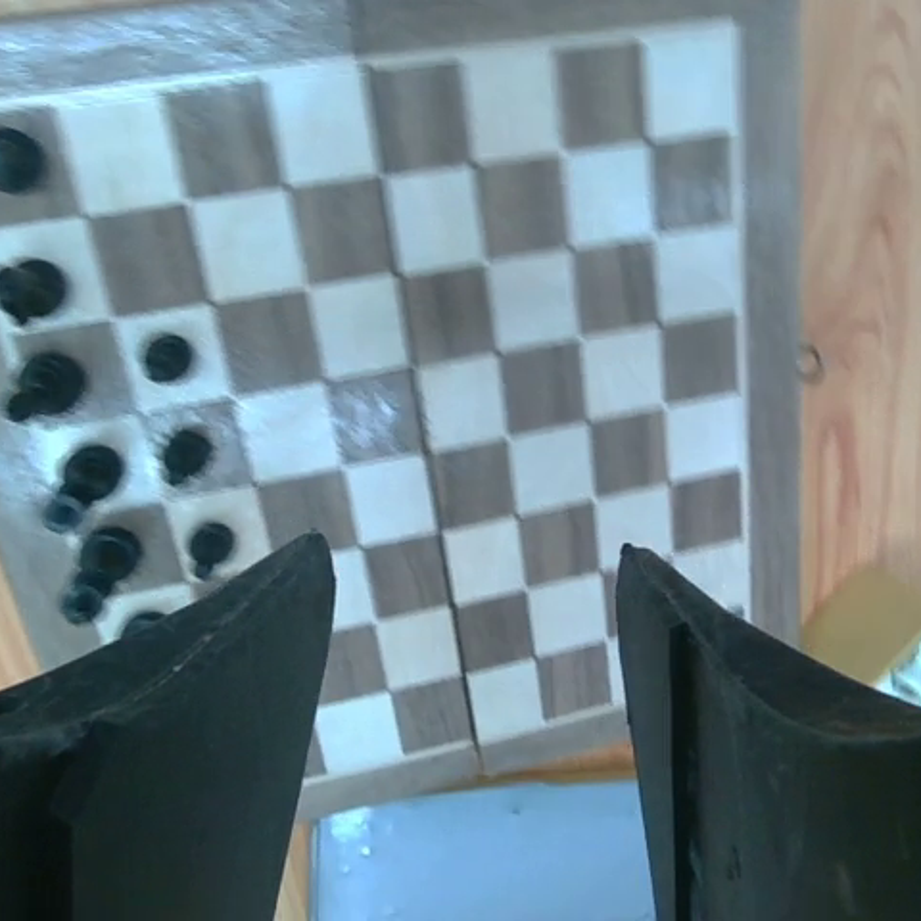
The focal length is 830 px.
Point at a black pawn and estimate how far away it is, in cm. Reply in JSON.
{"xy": [0, 158], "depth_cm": 22.5}
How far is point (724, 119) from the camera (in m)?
0.274
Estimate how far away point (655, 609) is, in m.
0.108
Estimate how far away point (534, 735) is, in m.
0.336
